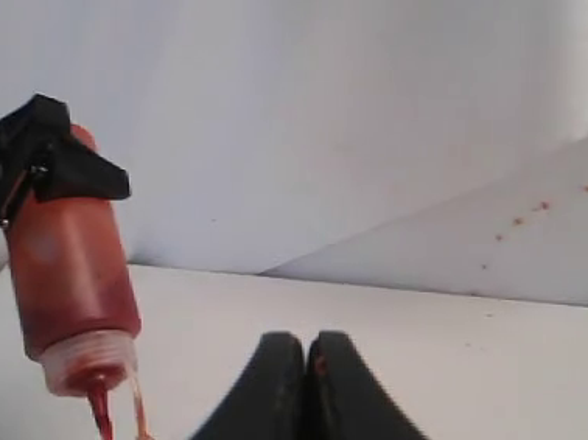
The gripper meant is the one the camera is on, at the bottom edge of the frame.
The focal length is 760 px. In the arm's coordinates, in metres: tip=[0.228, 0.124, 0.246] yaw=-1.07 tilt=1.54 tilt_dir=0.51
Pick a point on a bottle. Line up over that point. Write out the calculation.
Bottle: pixel (73, 293)
Where the gripper would land: below the picture
Error right in the picture ≈ -0.146 m
Error up in the picture ≈ 0.304 m
Picture right, in the arm's axes = (cos(yaw), sin(yaw)) = (cos(-1.07), sin(-1.07)) = (0.480, -0.877)
Picture up, in the arm's axes = (-sin(yaw), cos(yaw)) = (0.877, 0.480)
Move = error right * picture right + error up * picture up = -0.146 * (0.480, -0.877) + 0.304 * (0.877, 0.480) = (0.197, 0.274) m
Goal = tip + move = (0.228, 0.124) + (0.197, 0.274) = (0.425, 0.398) m
Length of the move = sqrt(0.197^2 + 0.274^2) = 0.337 m
Lined up before moving (within 0.02 m)? 0.337 >= 0.02, so no
